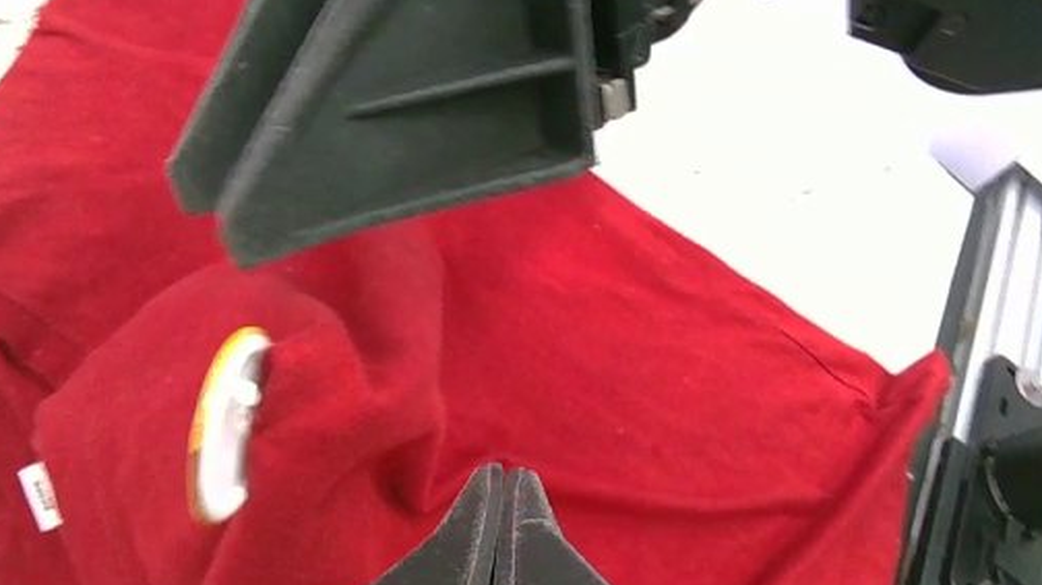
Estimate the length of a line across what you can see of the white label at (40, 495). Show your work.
Physical size: about 2.3 cm
Edges: (29, 468), (53, 527)
Size in the image = sqrt((53 - 29)^2 + (527 - 468)^2) = 64 px
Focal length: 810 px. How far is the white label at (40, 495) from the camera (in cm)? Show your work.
Distance = focal length * physical size / size in the image = 810 * 2.3 / 64 = 29.1 cm
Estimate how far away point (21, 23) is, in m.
0.348
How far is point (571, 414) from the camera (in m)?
0.399
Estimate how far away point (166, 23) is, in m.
0.378
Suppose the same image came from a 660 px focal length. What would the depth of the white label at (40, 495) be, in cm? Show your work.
Distance = focal length * physical size / size in the image = 660 * 2.3 / 64 = 23.7 cm
